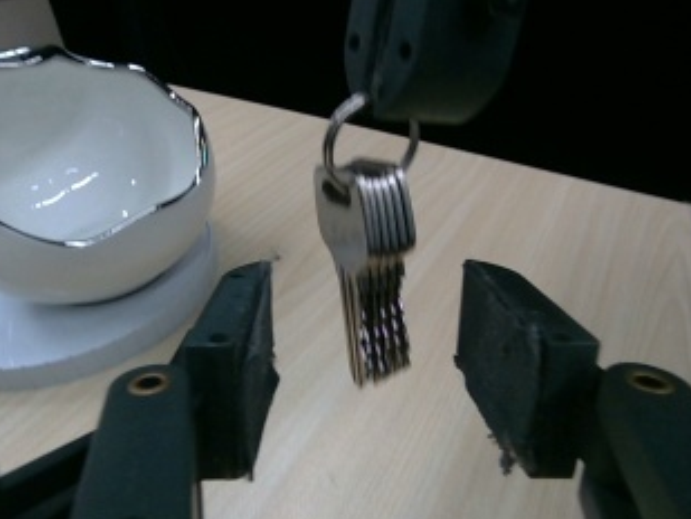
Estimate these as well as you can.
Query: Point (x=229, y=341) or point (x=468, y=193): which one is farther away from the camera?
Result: point (x=468, y=193)
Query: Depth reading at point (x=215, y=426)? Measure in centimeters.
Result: roughly 7.2 centimeters
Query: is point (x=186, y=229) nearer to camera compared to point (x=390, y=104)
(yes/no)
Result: no
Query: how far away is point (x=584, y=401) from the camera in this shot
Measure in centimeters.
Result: roughly 7.4 centimeters
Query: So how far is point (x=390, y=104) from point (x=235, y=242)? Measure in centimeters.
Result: roughly 22.2 centimeters
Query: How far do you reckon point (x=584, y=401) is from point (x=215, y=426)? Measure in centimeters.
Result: roughly 5.6 centimeters
